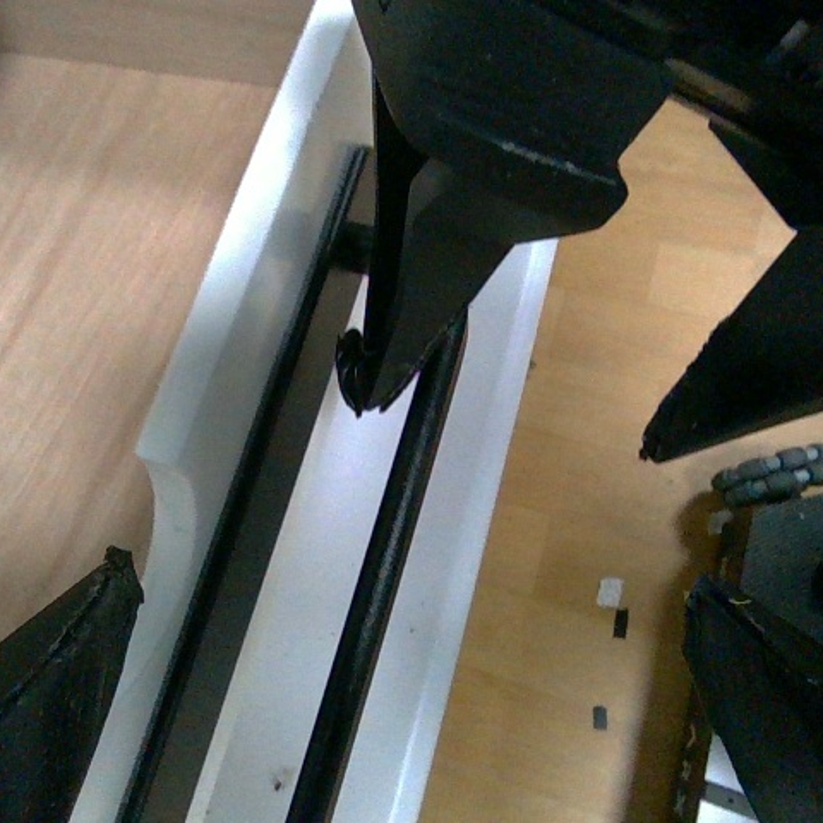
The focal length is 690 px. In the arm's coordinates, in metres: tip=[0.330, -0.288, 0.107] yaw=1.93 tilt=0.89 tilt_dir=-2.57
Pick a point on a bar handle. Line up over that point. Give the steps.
Bar handle: at (381, 568)
Spot straight below the gripper: (419, 586)
Offset right in the picture ≈ -0.007 m
Offset up in the picture ≈ 0.004 m
Picture right, in the arm's axes = (cos(yaw), sin(yaw)) = (cos(1.93), sin(1.93)) = (-0.352, 0.936)
Picture up, in the arm's axes = (-sin(yaw), cos(yaw)) = (-0.936, -0.352)
Move = offset right * picture right + offset up * picture up = -0.007 * (-0.352, 0.936) + 0.004 * (-0.936, -0.352) = (-0.001, -0.008) m
Goal = tip + move = (0.330, -0.288) + (-0.001, -0.008) = (0.329, -0.296) m
Length of the move = sqrt((-0.001)^2 + (-0.008)^2) = 0.008 m
Lined up to begin with (within 0.02 m)? 0.008 < 0.02, so yes
